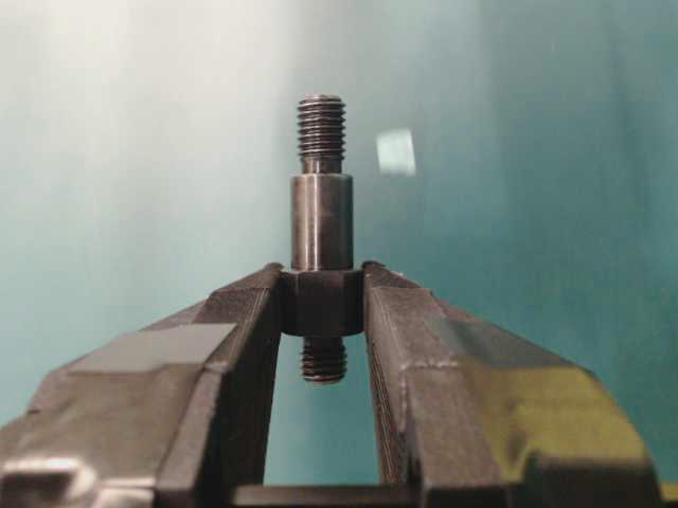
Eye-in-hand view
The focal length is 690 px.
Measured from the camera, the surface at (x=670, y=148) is 21.9 cm away.
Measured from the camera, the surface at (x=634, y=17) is 22.9 cm away.
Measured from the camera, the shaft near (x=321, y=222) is 15.3 cm away.
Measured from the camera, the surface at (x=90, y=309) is 22.8 cm away.
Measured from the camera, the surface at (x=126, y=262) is 23.2 cm away.
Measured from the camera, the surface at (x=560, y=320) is 21.0 cm away.
